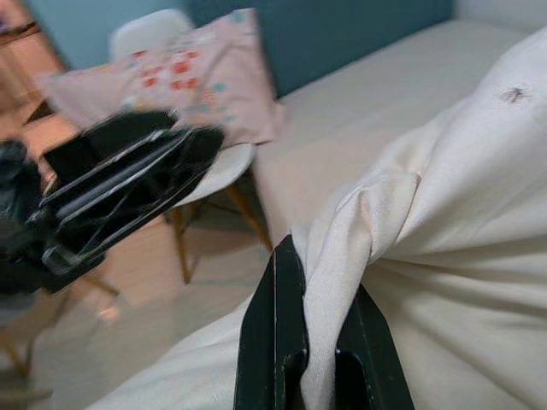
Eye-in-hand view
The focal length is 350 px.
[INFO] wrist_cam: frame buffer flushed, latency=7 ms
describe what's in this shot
A black gripper holds white fabric in front of a pale padded surface with a teal back, with another black device at left and a white chair with wooden legs behind.
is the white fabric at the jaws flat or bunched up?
bunched up
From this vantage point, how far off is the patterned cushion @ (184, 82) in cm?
93.3
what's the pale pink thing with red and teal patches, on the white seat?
a cushion
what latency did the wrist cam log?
The wrist cam logged a latency of 7 ms.
